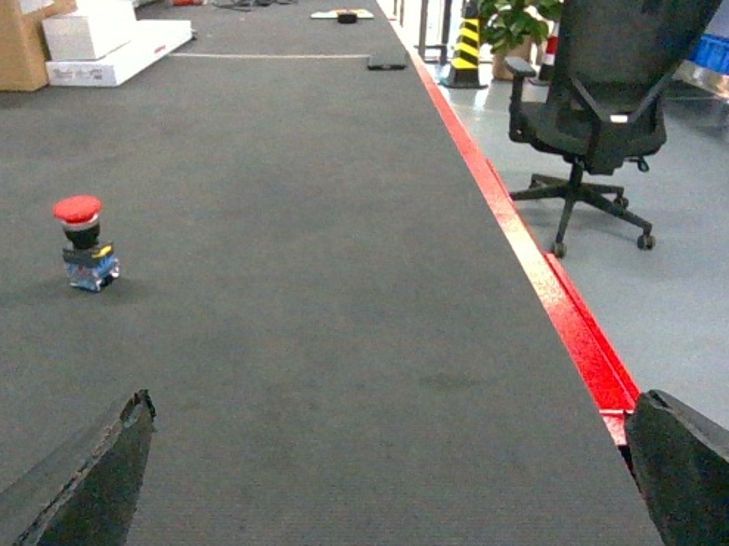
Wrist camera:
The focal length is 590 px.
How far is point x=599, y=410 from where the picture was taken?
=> 418 mm
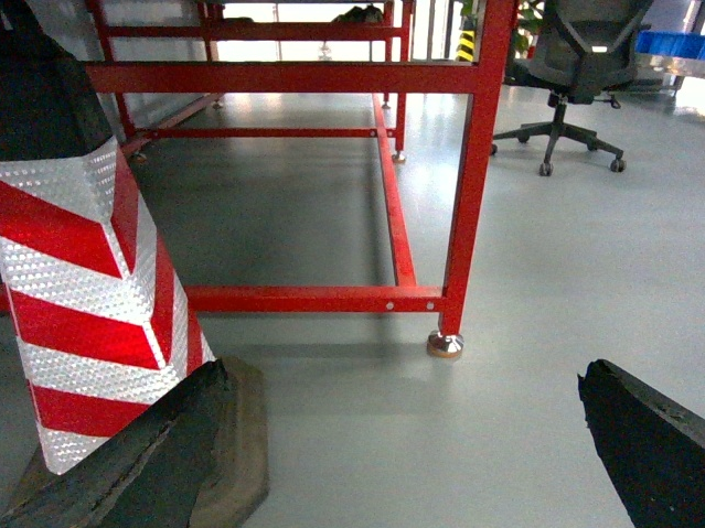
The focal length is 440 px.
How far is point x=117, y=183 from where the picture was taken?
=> 522 mm
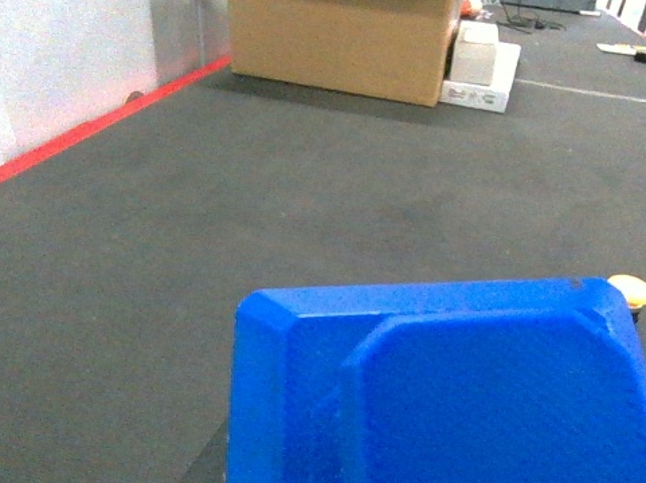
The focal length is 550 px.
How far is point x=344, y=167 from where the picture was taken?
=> 857 mm
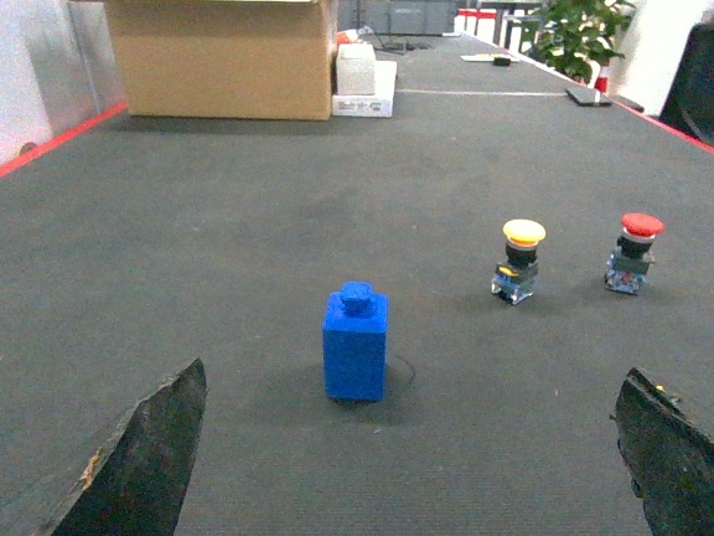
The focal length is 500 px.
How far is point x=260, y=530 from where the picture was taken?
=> 303 mm
